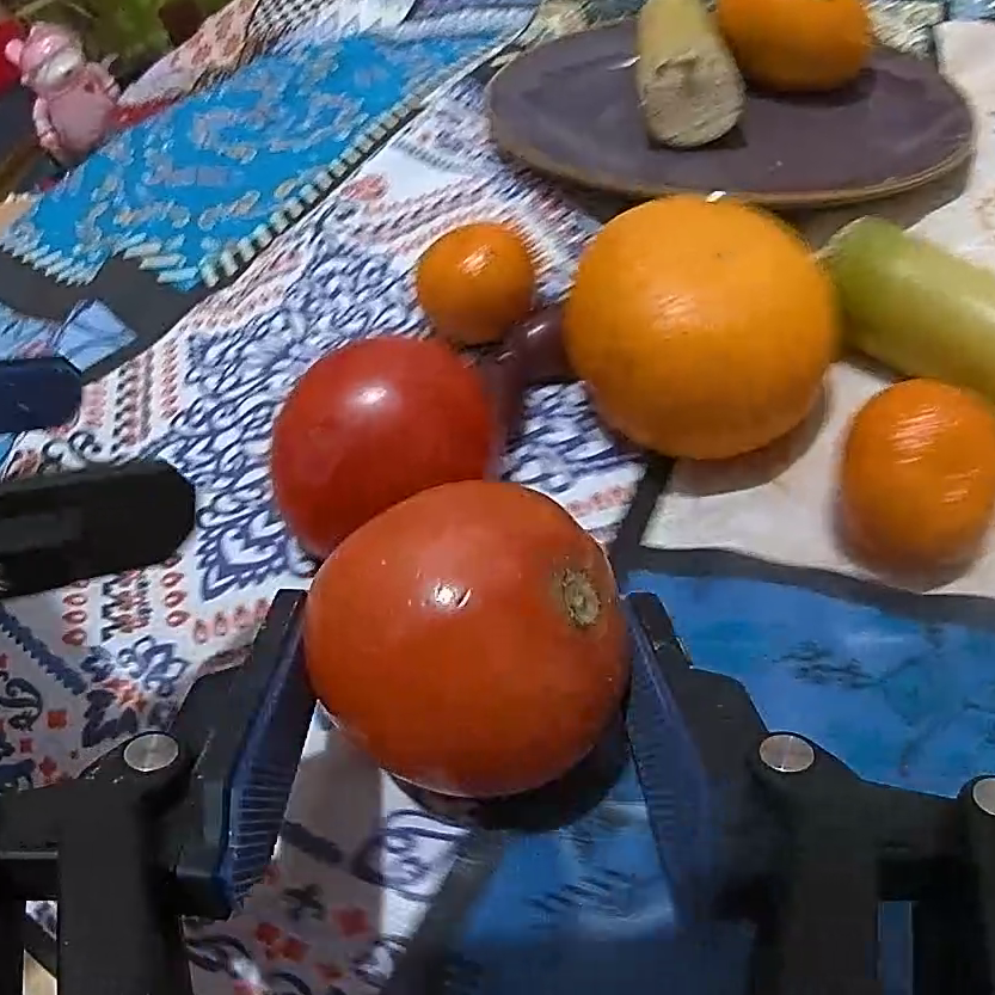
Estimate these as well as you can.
If the two were slid sideways, each keeping its distance from the camera, until they overlapped in the picture, which of the red tomato located at (466, 642) or the pink toy would be on top?
the red tomato
Does moving the patterned patchwork cloth located at (280, 243) to the image centre require increasing its x-coordinate?
yes
If some code reports x(the red tomato located at (466, 642)) > x(the pink toy) for this photo, which way across the image, left or right, does its x-axis run?
right
Would the patterned patchwork cloth located at (280, 243) have to move leftward in the picture to reach its centre?
no
For a narrow frame that holds only half the photo, left or right, which half should go in so the pink toy is excluded?
right
